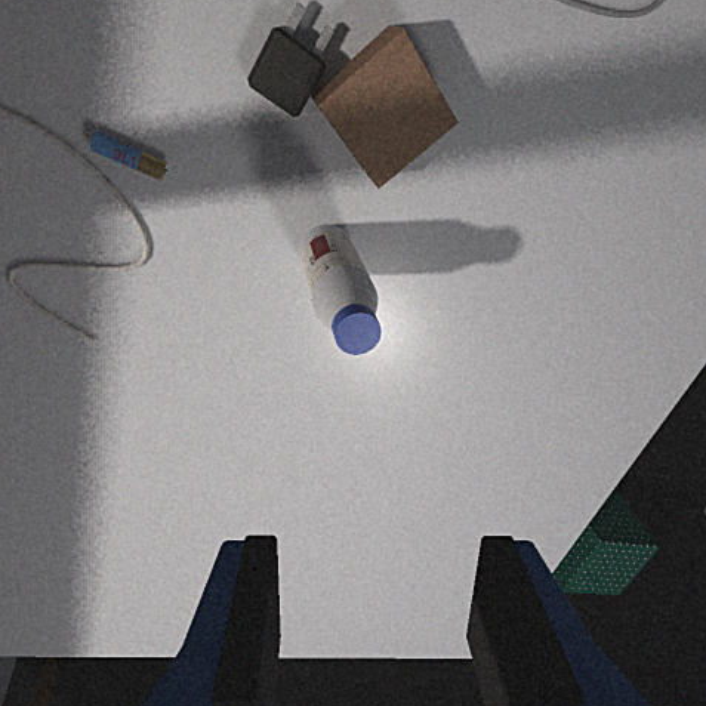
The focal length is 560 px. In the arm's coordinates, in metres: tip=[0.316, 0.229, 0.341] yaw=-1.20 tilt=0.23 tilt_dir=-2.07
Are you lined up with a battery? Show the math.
Battery: at (128, 156)
Going straight down, the gripper lands at: (267, 154)
Offset right in the picture: about -0.098 m
Offset up in the picture: about 0.002 m
Picture right, in the arm's axes = (cos(yaw), sin(yaw)) = (cos(-1.20), sin(-1.20)) = (0.362, -0.932)
Picture up, in the arm's axes = (-sin(yaw), cos(yaw)) = (0.932, 0.362)
Move = offset right * picture right + offset up * picture up = -0.098 * (0.362, -0.932) + 0.002 * (0.932, 0.362) = (-0.034, 0.092) m
New position = tip + move = (0.316, 0.229) + (-0.034, 0.092) = (0.282, 0.321) m
Length of the move = sqrt((-0.034)^2 + 0.092^2) = 0.098 m
Lined up (within 0.02 m)? 0.098 >= 0.02, so no
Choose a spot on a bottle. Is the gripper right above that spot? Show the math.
Bottle: at (341, 289)
Going straight down, the gripper lands at: (267, 154)
Offset right in the picture: about 0.038 m
Offset up in the picture: about -0.060 m
Picture right, in the arm's axes = (cos(yaw), sin(yaw)) = (cos(-1.20), sin(-1.20)) = (0.362, -0.932)
Picture up, in the arm's axes = (-sin(yaw), cos(yaw)) = (0.932, 0.362)
Move = offset right * picture right + offset up * picture up = 0.038 * (0.362, -0.932) + (-0.060) * (0.932, 0.362) = (-0.042, -0.057) m
New position = tip + move = (0.316, 0.229) + (-0.042, -0.057) = (0.274, 0.172) m
Length of the move = sqrt((-0.042)^2 + (-0.057)^2) = 0.071 m
Lined up (within 0.02 m)? 0.071 >= 0.02, so no
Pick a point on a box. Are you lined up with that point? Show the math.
Box: at (385, 105)
Going straight down, the gripper lands at: (267, 154)
Offset right in the picture: about 0.077 m
Offset up in the picture: about 0.039 m
Picture right, in the arm's axes = (cos(yaw), sin(yaw)) = (cos(-1.20), sin(-1.20)) = (0.362, -0.932)
Picture up, in the arm's axes = (-sin(yaw), cos(yaw)) = (0.932, 0.362)
Move = offset right * picture right + offset up * picture up = 0.077 * (0.362, -0.932) + 0.039 * (0.932, 0.362) = (0.064, -0.058) m
New position = tip + move = (0.316, 0.229) + (0.064, -0.058) = (0.380, 0.171) m
Length of the move = sqrt(0.064^2 + (-0.058)^2) = 0.086 m
Lined up (within 0.02 m)? 0.086 >= 0.02, so no
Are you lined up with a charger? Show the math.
Charger: at (289, 65)
Going straight down, the gripper lands at: (267, 154)
Offset right in the picture: about 0.016 m
Offset up in the picture: about 0.059 m
Picture right, in the arm's axes = (cos(yaw), sin(yaw)) = (cos(-1.20), sin(-1.20)) = (0.362, -0.932)
Picture up, in the arm's axes = (-sin(yaw), cos(yaw)) = (0.932, 0.362)
Move = offset right * picture right + offset up * picture up = 0.016 * (0.362, -0.932) + 0.059 * (0.932, 0.362) = (0.061, 0.006) m
New position = tip + move = (0.316, 0.229) + (0.061, 0.006) = (0.377, 0.235) m
Length of the move = sqrt(0.061^2 + 0.006^2) = 0.061 m
Lined up (within 0.02 m)? 0.061 >= 0.02, so no
